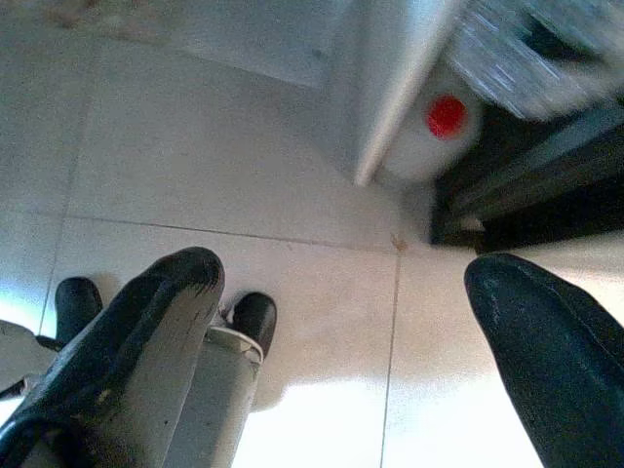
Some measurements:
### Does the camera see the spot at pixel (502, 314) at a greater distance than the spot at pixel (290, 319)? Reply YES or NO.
NO

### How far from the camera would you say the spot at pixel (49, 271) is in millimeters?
643

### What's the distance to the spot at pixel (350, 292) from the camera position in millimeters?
679

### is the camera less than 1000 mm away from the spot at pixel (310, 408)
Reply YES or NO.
YES

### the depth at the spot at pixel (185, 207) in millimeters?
667

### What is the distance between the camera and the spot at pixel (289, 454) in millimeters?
649

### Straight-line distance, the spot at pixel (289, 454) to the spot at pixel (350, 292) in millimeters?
288

